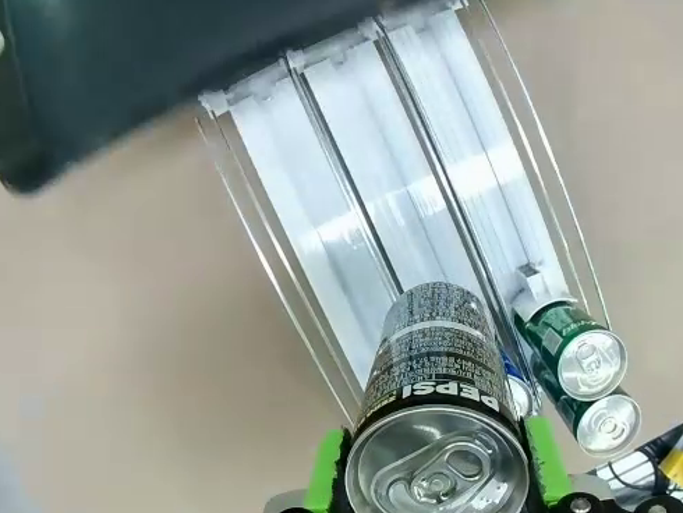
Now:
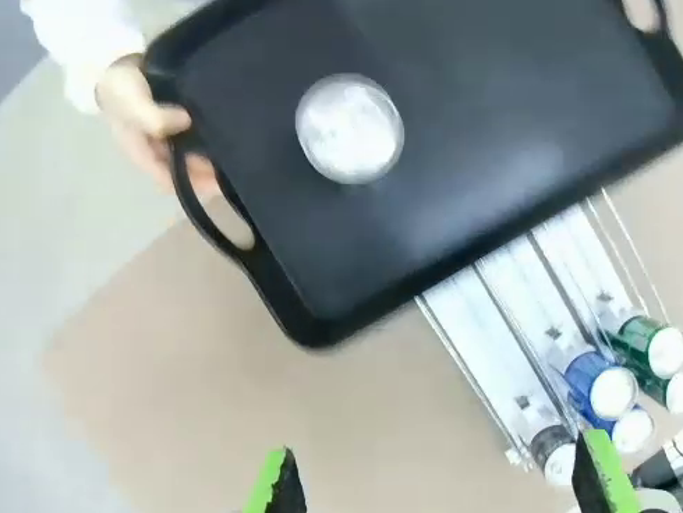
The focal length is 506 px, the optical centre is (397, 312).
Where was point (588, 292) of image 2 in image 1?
[510, 257]
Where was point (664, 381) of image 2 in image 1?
[580, 403]
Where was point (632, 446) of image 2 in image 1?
hidden
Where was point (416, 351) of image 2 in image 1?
[269, 299]
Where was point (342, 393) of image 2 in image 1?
[178, 337]
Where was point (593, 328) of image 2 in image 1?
[507, 306]
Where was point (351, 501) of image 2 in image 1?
[187, 465]
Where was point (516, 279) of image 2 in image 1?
[410, 225]
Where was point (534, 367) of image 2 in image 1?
hidden
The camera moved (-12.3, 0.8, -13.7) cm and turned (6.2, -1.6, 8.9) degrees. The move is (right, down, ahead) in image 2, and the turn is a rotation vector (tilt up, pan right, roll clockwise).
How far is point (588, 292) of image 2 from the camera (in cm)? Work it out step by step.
Same point in image 1: (510, 257)
Lens distortion: too large to triangulate
Estimated depth ≈ 57.9 cm
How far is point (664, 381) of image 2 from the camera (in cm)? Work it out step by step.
Same point in image 1: (580, 403)
Lens distortion: too large to triangulate
Estimated depth ≈ 46.9 cm
